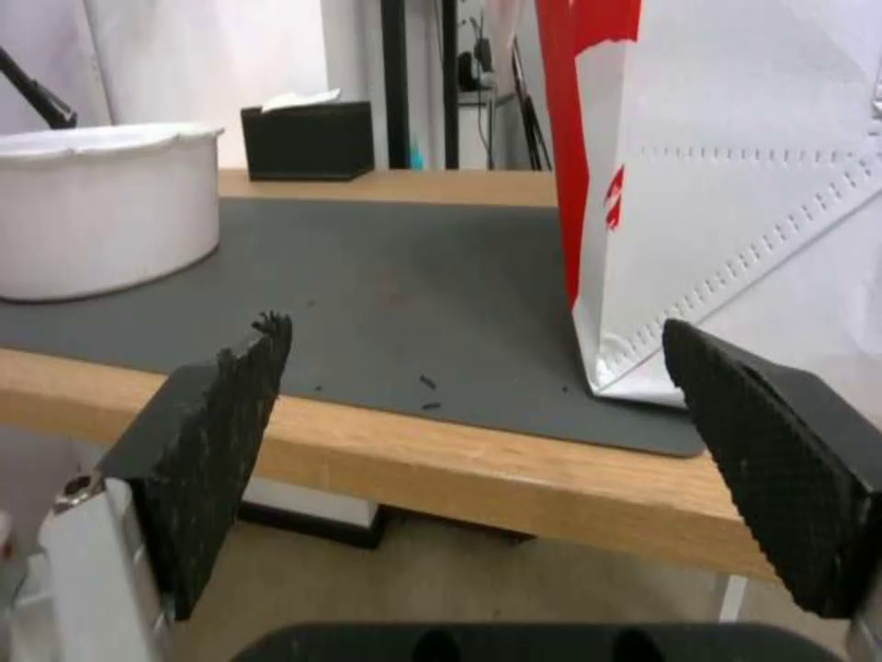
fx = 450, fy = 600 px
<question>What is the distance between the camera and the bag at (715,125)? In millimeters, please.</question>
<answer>196 millimeters</answer>
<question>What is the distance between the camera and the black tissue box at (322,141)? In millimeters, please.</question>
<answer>768 millimeters</answer>
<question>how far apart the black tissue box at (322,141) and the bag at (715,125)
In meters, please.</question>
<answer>0.684 meters</answer>
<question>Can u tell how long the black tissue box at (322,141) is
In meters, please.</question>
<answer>0.227 meters</answer>
